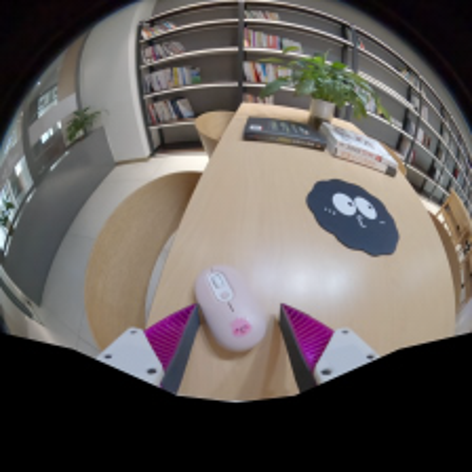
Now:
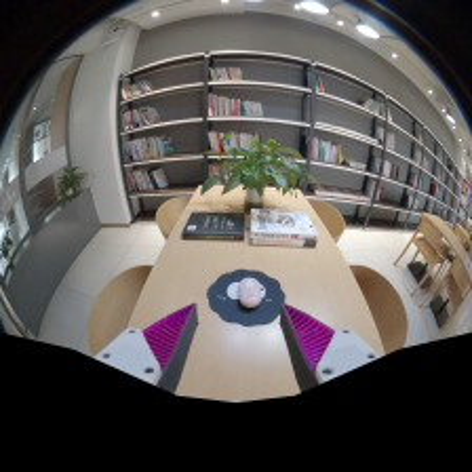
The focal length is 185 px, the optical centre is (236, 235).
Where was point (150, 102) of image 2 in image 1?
[174, 38]
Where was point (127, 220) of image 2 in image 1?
[145, 154]
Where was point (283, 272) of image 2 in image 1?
[381, 194]
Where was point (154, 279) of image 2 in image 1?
[212, 182]
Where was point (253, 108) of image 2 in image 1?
[293, 46]
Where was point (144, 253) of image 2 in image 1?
hidden
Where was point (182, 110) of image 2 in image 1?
[212, 43]
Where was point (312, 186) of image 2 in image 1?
hidden
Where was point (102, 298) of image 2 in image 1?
[115, 223]
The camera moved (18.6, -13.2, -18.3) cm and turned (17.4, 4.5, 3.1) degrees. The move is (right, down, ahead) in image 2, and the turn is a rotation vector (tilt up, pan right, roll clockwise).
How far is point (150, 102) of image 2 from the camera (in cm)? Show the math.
In image 1: (174, 38)
Lens distortion: too large to triangulate
Estimated depth: about 167.8 cm
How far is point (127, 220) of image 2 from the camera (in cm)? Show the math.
In image 1: (145, 154)
Lens distortion: too large to triangulate
Estimated depth: about 226.2 cm
